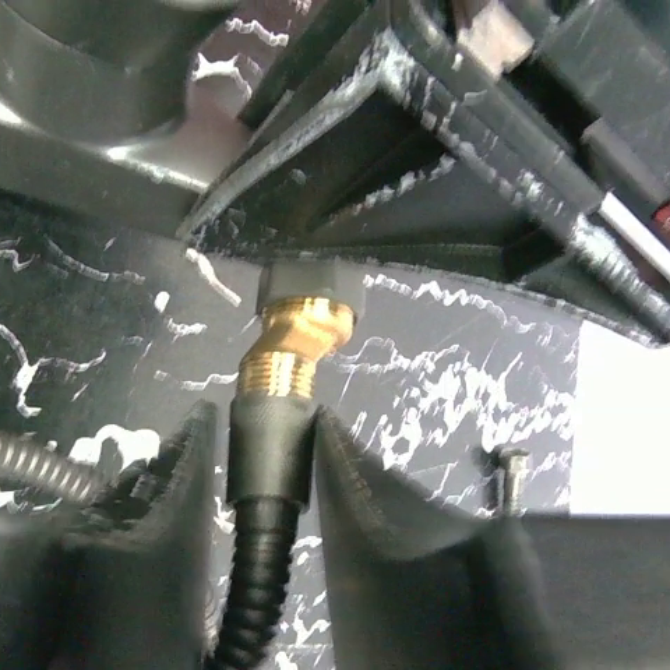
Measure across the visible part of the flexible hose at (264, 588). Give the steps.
Real span ≈ 1.1 cm
Opposite edges: (230, 581), (284, 592)
Span in the image = √((284 - 230)² + (592 - 581)²) = 55 px
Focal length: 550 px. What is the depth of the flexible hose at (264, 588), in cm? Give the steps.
Distance = focal length · real span / span in the image = 550 · 1.1 / 55 = 11.0 cm
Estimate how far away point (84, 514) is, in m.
0.080
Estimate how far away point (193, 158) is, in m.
0.137
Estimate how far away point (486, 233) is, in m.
0.124
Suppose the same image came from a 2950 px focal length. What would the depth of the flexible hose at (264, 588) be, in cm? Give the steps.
Distance = focal length · real span / span in the image = 2950 · 1.1 / 55 = 59.0 cm
